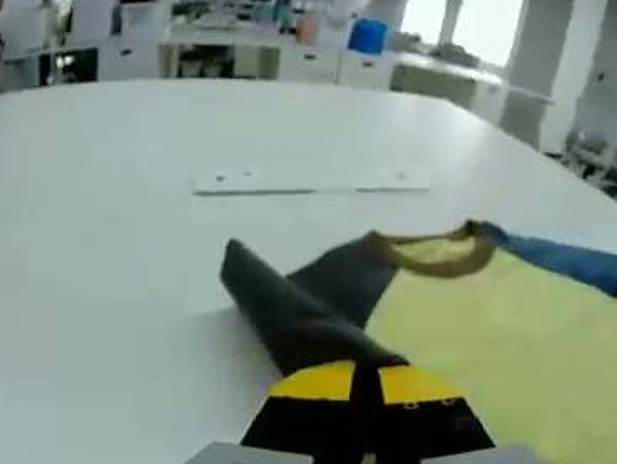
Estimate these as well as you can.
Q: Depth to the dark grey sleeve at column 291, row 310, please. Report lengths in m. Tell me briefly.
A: Close to 0.15m.
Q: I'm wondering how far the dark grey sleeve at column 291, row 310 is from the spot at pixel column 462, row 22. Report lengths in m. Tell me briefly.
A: Best guess: 6.19m.
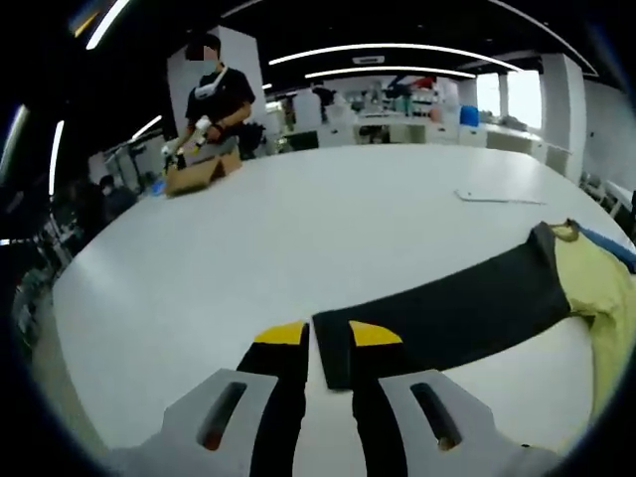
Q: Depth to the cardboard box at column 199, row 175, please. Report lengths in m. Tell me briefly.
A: Close to 0.76m.
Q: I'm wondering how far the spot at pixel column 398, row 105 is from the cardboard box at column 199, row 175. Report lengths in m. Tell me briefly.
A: Best guess: 5.49m.
